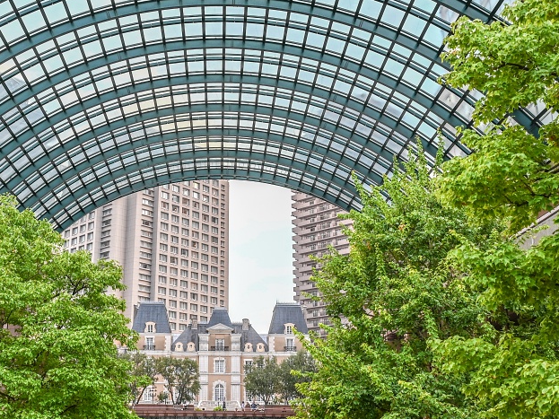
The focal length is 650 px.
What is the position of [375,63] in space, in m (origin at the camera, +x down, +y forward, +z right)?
(-8.53, 38.54, 5.55)

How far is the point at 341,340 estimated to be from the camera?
18.4 meters

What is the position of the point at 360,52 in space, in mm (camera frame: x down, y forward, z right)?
(-9117, 38279, 4642)

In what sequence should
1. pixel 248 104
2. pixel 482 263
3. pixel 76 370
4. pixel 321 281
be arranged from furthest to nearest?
1. pixel 248 104
2. pixel 321 281
3. pixel 76 370
4. pixel 482 263

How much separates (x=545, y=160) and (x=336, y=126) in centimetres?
3661

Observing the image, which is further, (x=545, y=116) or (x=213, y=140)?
(x=213, y=140)

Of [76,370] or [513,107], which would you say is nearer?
[513,107]

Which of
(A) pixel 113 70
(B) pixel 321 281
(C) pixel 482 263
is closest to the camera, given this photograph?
(C) pixel 482 263

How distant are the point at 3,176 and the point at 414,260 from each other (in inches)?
1402

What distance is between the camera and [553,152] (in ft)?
31.4

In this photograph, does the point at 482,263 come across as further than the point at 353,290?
No

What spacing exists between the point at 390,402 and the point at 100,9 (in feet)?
88.5

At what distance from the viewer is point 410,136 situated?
42558mm

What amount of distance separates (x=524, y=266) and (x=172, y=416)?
147 ft

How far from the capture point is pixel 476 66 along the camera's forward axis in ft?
30.8

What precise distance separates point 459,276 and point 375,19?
19689mm

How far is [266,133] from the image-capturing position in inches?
2003

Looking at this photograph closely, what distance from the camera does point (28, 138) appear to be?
4176 cm

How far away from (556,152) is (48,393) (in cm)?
1311

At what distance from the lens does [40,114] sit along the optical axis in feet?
135

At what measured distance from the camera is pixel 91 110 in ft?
143

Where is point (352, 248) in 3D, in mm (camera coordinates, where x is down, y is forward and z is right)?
(1168, 19840, 2177)

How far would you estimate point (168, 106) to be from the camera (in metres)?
46.3
